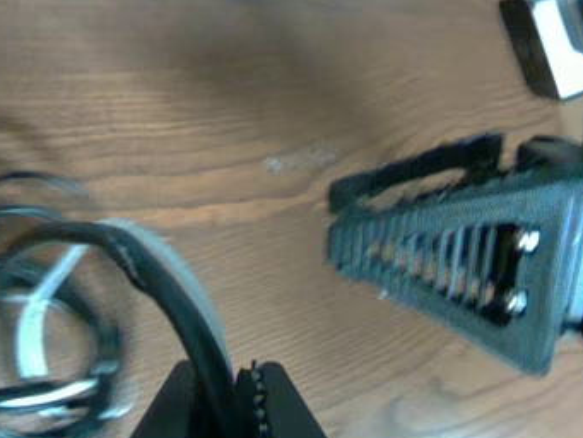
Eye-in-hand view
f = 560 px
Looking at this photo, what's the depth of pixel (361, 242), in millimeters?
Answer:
198 mm
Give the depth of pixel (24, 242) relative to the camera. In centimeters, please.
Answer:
32 cm
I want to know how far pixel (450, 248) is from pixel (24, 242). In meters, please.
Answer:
0.25 m
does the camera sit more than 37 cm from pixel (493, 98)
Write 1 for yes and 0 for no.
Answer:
1
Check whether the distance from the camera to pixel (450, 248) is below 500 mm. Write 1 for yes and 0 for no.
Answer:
1
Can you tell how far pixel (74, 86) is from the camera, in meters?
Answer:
0.37 m
